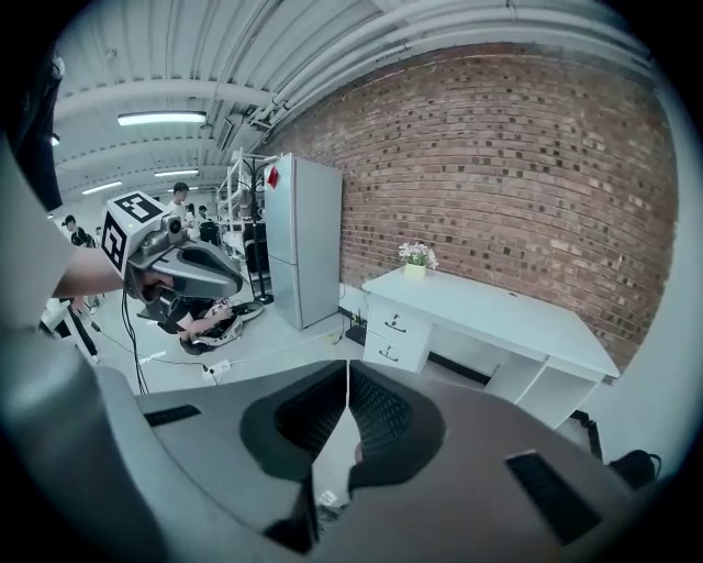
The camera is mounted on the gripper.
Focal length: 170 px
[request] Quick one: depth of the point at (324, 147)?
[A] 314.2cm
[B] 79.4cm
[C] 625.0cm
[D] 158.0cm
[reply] [D] 158.0cm
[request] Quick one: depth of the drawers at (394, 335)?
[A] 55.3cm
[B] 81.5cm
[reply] [B] 81.5cm
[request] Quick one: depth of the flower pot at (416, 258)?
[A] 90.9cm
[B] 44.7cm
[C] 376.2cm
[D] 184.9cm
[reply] [A] 90.9cm
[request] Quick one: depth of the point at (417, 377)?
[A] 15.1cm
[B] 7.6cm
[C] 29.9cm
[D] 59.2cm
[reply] [B] 7.6cm
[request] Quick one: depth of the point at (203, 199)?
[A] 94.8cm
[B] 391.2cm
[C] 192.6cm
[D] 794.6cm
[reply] [B] 391.2cm
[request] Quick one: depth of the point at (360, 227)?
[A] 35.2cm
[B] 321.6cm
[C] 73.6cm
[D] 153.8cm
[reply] [D] 153.8cm
